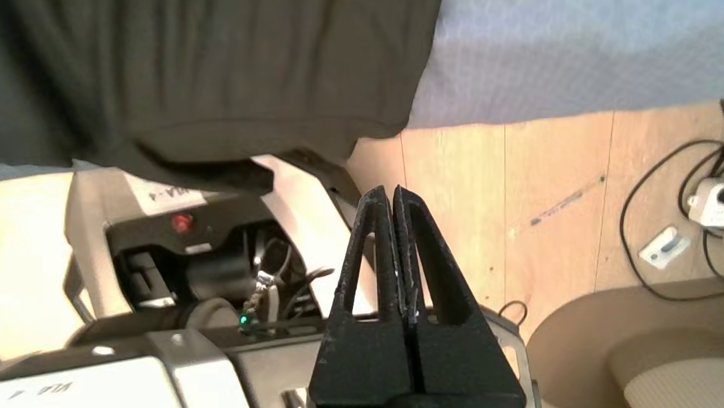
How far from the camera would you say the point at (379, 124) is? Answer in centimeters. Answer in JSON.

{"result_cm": 22.4}

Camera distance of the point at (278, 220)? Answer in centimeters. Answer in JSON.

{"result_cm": 55.2}

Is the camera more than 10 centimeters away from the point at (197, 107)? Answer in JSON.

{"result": true}

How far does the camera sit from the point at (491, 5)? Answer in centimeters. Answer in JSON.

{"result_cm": 17.3}

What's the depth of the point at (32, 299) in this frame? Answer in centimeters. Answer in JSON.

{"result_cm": 98.9}

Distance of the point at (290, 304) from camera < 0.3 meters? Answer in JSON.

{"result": false}

